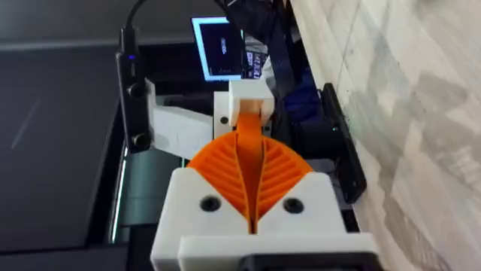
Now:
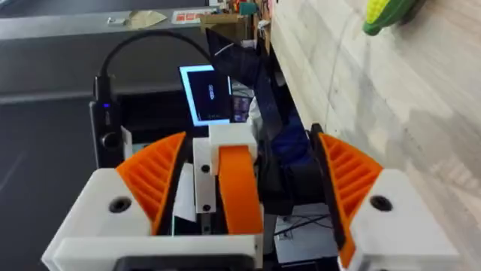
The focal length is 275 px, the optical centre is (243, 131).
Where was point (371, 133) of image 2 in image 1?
[381, 95]
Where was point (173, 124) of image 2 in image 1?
[186, 77]
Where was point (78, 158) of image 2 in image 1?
[93, 108]
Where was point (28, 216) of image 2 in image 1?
[49, 160]
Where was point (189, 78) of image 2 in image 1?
[201, 31]
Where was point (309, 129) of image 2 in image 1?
[321, 88]
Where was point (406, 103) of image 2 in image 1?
[417, 67]
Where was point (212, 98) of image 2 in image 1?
[224, 52]
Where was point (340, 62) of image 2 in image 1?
[359, 21]
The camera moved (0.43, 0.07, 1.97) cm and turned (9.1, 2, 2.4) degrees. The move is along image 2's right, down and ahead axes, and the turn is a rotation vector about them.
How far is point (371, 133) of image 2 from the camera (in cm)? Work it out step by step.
In image 1: (381, 95)
Lens distortion: small
With the camera's turn undone = (381, 95) rotated by (-9.1, -2, -2.4) degrees = (367, 134)
Parallax in x = 367 - 371 = -4 px, too small to triangulate
Depth ≈ 30.8 cm
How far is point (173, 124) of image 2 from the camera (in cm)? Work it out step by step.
In image 1: (186, 77)
Lens distortion: small
With the camera's turn undone = (186, 77) rotated by (-9.1, -2, -2.4) degrees = (176, 124)
Parallax in x = 176 - 173 = 3 px, too small to triangulate
Depth ≈ 287.5 cm
